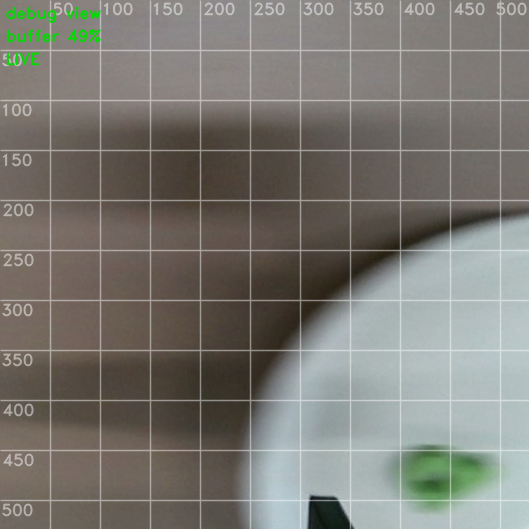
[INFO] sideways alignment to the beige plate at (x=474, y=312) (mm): 117 right
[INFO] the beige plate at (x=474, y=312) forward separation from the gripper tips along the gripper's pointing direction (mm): 47
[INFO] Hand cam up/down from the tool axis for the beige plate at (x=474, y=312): up
